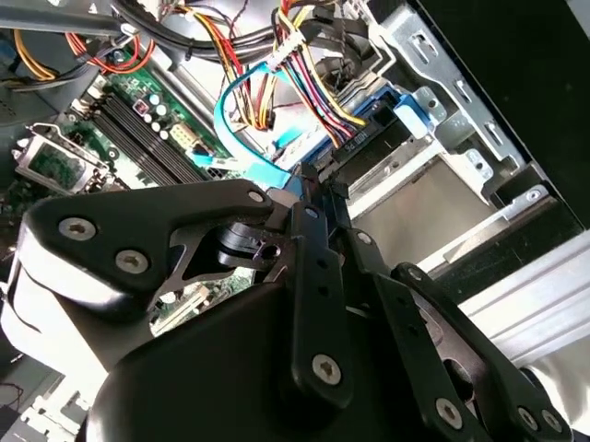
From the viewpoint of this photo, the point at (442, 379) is 75 mm away.
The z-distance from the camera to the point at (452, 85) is 143 mm.
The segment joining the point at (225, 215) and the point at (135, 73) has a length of 264 mm.
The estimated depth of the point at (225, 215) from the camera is 100 mm.
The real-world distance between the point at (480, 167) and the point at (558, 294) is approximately 290 mm.
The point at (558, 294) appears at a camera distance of 366 mm.
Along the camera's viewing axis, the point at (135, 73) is 304 mm out.
